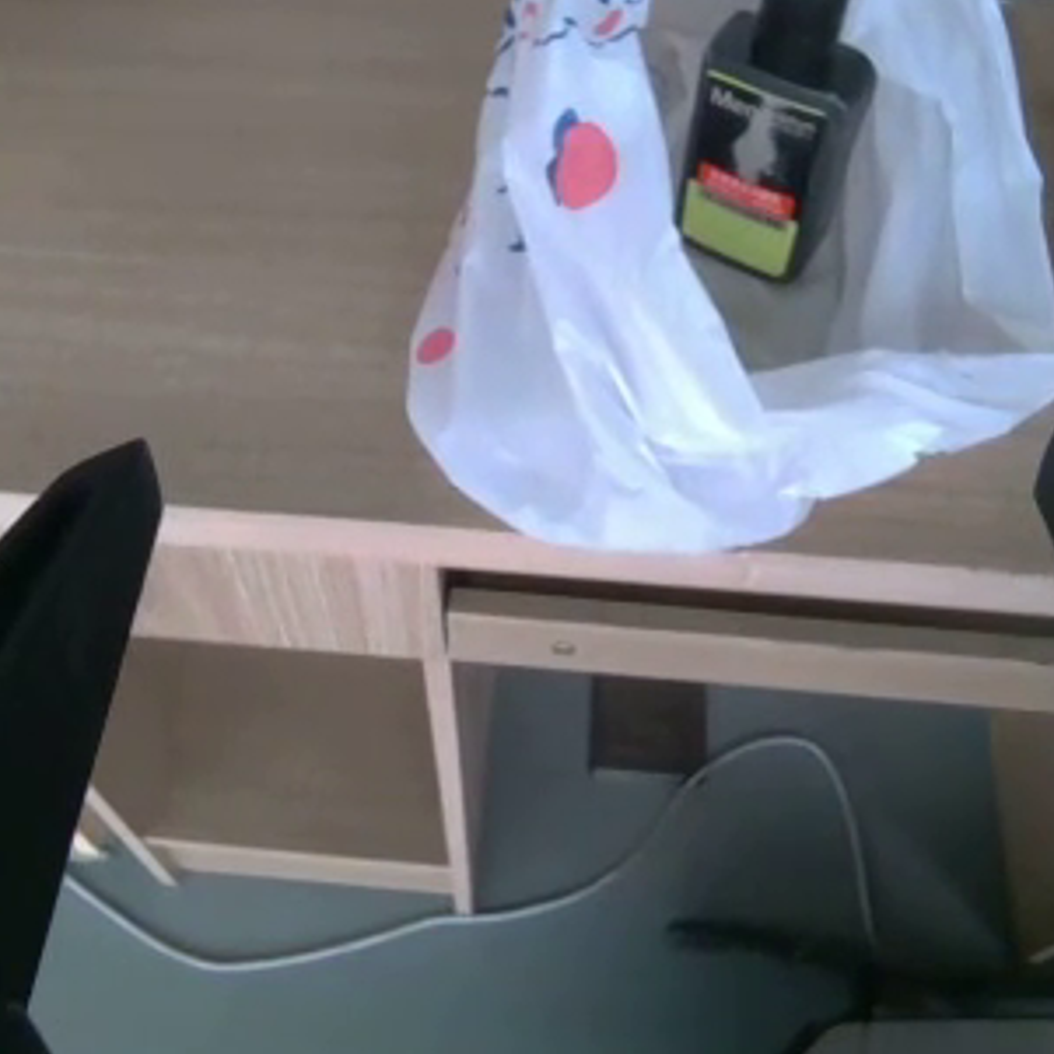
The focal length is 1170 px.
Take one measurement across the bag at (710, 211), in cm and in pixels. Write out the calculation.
True span ≈ 23.3 cm
Endpoints: (463, 211), (1038, 211)
Apparent span = 1038 − 463 = 575 px
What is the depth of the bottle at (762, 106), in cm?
45.1
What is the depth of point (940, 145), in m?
0.479
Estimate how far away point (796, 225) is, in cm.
48.2
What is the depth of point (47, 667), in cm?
9.8
